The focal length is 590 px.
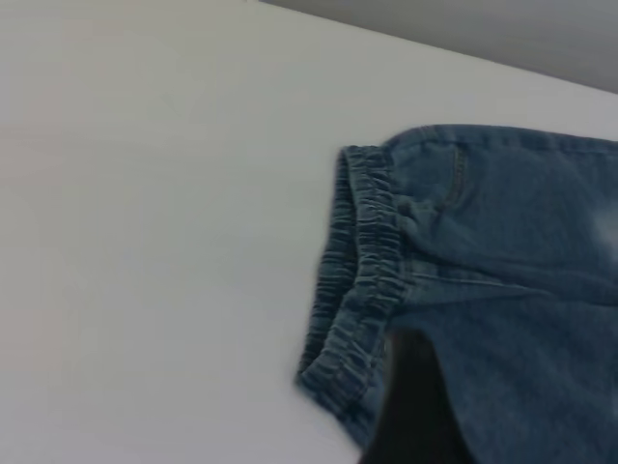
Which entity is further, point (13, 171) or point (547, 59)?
point (547, 59)

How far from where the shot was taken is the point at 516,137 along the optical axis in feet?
2.040

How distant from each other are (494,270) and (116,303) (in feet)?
1.044

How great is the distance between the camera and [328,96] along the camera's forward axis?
60.6 cm

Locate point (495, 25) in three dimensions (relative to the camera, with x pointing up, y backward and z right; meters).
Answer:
(0.253, -0.709, 0.214)

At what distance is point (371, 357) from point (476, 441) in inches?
3.90

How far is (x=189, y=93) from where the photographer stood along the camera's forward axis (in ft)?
1.871

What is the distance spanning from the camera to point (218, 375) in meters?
0.460

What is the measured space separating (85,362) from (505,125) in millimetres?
475

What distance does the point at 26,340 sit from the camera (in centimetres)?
43.6

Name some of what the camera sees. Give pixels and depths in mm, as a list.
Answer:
- waistband [361,270]: 488 mm

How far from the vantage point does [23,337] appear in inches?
17.15

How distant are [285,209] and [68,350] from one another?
0.695 feet

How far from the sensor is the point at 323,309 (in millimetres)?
480

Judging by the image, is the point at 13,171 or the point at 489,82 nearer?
the point at 13,171

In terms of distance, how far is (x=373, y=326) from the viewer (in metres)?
0.470

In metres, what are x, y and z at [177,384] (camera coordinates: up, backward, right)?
(-0.110, -0.450, -0.105)

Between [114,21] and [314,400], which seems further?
[114,21]
